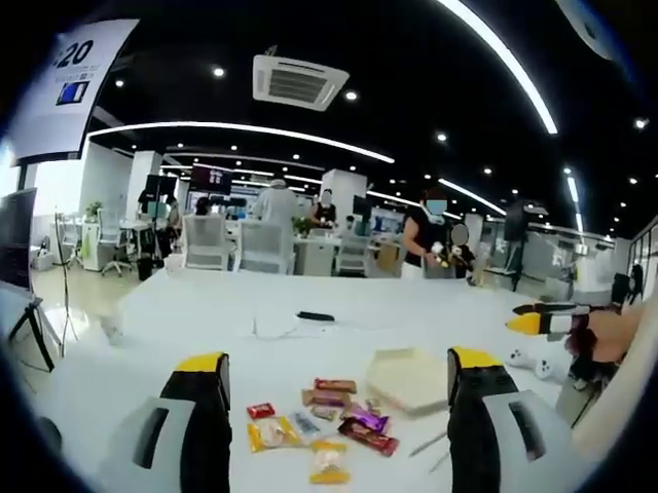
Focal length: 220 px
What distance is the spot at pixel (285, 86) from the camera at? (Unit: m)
1.855
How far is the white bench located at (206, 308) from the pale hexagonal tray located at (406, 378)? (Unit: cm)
60.7
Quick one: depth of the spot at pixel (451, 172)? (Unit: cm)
440.3
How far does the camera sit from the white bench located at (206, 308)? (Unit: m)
0.593
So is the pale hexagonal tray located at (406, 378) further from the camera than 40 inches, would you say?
Nope
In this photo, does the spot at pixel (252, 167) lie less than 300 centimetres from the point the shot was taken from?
Nope
